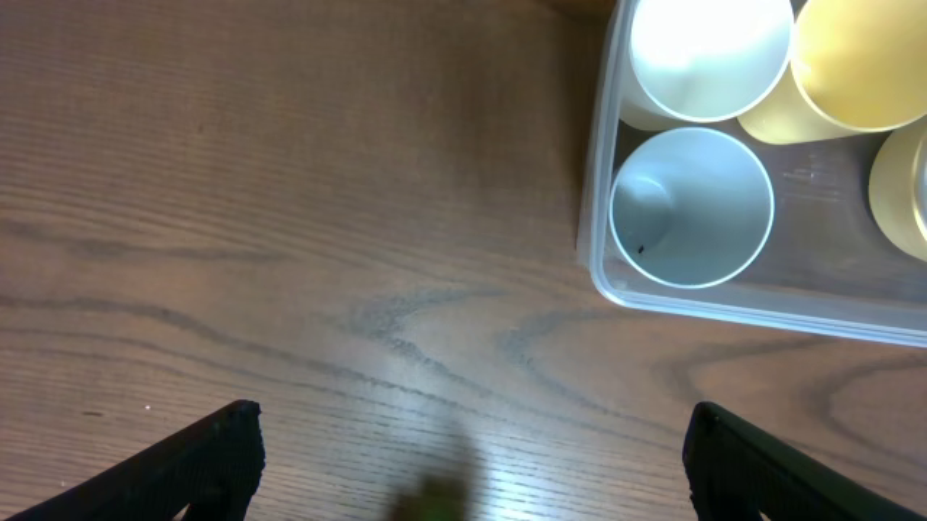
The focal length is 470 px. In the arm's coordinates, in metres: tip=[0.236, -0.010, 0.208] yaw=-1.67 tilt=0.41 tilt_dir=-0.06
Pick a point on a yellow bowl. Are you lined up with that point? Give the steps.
Yellow bowl: pixel (900, 167)
Going straight down, the gripper lands at: (469, 297)
Error right in the image ≈ 0.250 m
Error up in the image ≈ 0.084 m
Image right, in the arm's axes = (cos(yaw), sin(yaw)) = (cos(-1.67), sin(-1.67)) = (-0.099, -0.995)
Image up, in the arm's axes = (-sin(yaw), cos(yaw)) = (0.995, -0.099)
Move = error right * image right + error up * image up = 0.250 * (-0.099, -0.995) + 0.084 * (0.995, -0.099) = (0.059, -0.257) m
Target = tip + move = (0.236, -0.010) + (0.059, -0.257) = (0.295, -0.267) m
Length of the move = sqrt(0.059^2 + (-0.257)^2) = 0.264 m
Lined up (within 0.02 m)? 0.264 >= 0.02, so no
